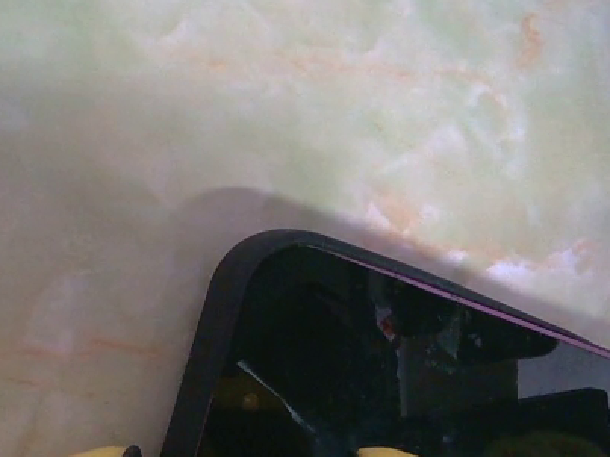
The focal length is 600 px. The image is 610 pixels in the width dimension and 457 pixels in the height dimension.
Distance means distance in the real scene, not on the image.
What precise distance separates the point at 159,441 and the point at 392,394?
0.04m

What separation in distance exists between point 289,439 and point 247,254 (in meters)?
0.03

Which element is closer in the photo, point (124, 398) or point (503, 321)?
point (124, 398)

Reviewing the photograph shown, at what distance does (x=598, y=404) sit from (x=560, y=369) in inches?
0.77

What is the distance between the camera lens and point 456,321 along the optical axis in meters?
0.12

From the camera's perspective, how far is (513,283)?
5.91 inches

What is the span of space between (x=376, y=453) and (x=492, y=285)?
0.231ft

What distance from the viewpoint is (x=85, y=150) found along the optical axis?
9.0 centimetres

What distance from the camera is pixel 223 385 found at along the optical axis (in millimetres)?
89

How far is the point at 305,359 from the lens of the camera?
0.10 meters

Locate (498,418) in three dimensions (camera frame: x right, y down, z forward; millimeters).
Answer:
(39, 39, 124)

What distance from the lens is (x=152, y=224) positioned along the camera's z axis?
96mm

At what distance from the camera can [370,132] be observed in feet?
0.41

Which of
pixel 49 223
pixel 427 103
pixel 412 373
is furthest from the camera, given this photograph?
pixel 427 103

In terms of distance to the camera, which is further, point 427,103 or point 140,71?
point 427,103

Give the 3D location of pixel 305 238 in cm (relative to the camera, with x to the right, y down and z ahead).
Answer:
(0.0, 0.2, 9.9)

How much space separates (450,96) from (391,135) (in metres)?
0.02

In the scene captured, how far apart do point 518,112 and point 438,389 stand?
7.6 centimetres

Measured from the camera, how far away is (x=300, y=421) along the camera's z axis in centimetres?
9.7

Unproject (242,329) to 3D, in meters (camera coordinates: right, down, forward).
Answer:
(-0.010, 0.016, 0.091)

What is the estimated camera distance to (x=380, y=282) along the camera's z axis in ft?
0.34

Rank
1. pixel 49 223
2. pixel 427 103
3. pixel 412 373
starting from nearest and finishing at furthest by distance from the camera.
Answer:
1. pixel 49 223
2. pixel 412 373
3. pixel 427 103

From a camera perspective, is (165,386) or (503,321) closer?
(165,386)
